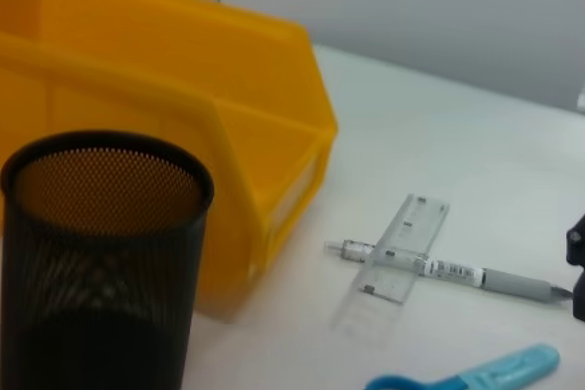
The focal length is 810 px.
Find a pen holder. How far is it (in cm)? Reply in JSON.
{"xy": [106, 292], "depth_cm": 30.6}
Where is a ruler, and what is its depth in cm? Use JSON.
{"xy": [400, 245], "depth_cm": 49.9}
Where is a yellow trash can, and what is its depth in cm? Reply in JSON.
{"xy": [139, 105], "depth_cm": 38.9}
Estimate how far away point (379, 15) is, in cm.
85.2
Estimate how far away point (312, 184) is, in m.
0.499
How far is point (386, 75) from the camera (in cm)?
79.8
